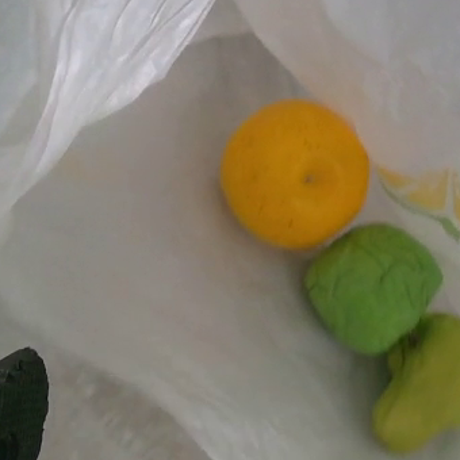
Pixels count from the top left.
(1) If the camera image is displayed rotated a half-turn, which side, right or left, would the orange fruit @ (292, 172) be on relative to the yellow-green fruit @ (428, 380)?
Solution: Right.
(2) A gripper heading camera-right to come level with the yellow-green fruit @ (428, 380) halts here. Which error is this, overshot or stopped short?
Solution: Stopped short.
(3) Which way should the wrist camera pan, left or right, to bring the bag @ (118, 259) to the middle of the image?
Solution: Left.
(4) Wiping the photo from its left edge toward its right edge, which gets reached sooner, the green fruit @ (372, 284) or the orange fruit @ (292, 172)?
Solution: The orange fruit.
